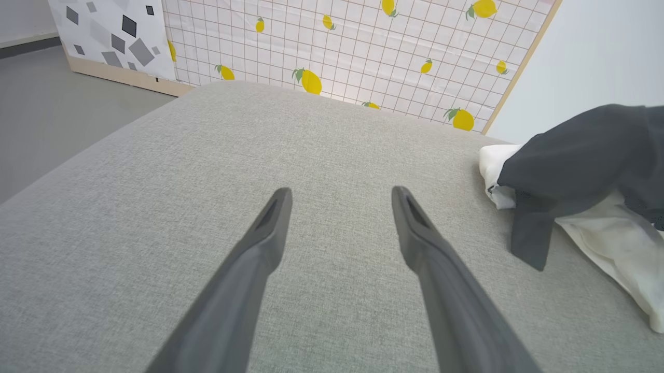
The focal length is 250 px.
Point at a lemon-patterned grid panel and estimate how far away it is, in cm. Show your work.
Position in the image: (337, 52)
Opposite edges: (175, 66), (525, 66)
Size in the image = 525 - 175 = 350 px
Actual size ≈ 125.3 cm
Depth = focal length · actual size / size in the image = 250 · 125.3 / 350 = 89.5 cm
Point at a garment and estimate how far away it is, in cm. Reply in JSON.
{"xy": [581, 166], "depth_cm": 19.8}
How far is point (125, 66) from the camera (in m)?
0.999
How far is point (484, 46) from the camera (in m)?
0.785
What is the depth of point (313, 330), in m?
0.160
